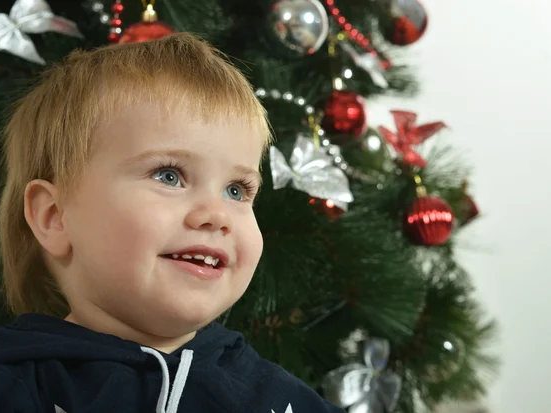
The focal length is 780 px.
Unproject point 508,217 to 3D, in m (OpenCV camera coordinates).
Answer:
(0.50, 0.02, 1.69)

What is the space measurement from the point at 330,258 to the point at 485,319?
79 centimetres

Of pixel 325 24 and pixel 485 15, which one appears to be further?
pixel 485 15

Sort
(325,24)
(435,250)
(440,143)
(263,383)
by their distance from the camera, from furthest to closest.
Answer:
(440,143) > (435,250) > (325,24) > (263,383)

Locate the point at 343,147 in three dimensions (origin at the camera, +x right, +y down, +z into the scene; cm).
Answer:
(9, -8, 108)

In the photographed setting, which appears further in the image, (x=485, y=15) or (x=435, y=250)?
(x=485, y=15)

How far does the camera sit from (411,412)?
1089 millimetres

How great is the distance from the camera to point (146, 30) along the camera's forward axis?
80 cm

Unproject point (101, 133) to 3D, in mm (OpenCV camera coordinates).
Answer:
(-141, -59, 633)

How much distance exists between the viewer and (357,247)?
3.06 feet

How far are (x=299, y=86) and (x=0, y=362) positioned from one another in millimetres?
591

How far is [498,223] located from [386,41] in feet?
2.39

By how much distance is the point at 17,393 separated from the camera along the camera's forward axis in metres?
0.57

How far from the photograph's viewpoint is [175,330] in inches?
25.0

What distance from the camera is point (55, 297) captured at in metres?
0.77

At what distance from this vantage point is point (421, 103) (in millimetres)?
1729

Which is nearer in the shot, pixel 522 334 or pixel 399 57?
pixel 399 57

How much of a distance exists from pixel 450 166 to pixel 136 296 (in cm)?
68

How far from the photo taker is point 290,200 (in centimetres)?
88

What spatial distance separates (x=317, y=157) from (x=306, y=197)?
0.16 ft

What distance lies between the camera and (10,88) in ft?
2.89

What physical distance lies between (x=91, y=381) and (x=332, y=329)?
16.9 inches

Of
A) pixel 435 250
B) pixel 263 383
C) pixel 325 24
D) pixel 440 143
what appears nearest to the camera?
pixel 263 383
